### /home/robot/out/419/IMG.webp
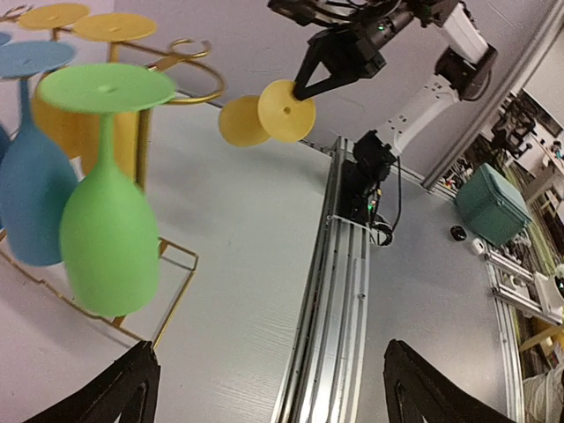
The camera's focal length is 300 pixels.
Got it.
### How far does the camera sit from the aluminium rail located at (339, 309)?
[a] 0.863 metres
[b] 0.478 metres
b

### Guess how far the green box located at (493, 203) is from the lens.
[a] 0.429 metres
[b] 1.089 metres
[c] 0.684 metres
c

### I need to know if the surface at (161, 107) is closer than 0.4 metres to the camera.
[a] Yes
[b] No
b

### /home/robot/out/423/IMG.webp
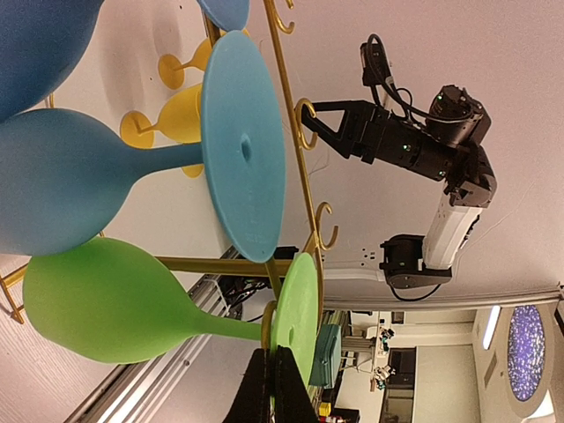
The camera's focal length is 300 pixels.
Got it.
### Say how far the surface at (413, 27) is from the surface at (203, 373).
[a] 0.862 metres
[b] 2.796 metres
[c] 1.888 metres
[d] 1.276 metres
a

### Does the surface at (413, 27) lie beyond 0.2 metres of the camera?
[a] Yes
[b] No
a

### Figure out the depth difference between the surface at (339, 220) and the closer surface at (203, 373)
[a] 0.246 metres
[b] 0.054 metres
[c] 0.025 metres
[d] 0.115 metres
a

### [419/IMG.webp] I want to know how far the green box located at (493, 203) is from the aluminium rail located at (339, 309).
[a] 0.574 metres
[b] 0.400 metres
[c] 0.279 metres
a

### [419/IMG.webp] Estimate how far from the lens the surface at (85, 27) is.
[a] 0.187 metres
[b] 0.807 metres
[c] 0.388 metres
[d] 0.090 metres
a

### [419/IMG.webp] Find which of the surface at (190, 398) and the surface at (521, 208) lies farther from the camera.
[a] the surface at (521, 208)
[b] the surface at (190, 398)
a

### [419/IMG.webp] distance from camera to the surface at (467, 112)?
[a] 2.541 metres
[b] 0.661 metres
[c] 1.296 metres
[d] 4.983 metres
b

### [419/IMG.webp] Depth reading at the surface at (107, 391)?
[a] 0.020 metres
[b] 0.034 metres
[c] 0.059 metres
c

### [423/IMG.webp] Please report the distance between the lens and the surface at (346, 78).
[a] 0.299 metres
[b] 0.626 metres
b

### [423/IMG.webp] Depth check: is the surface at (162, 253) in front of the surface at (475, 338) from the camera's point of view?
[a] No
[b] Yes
b

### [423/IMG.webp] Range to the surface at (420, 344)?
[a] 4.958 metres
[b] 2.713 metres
a

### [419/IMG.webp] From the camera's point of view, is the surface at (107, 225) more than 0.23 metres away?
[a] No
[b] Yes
a

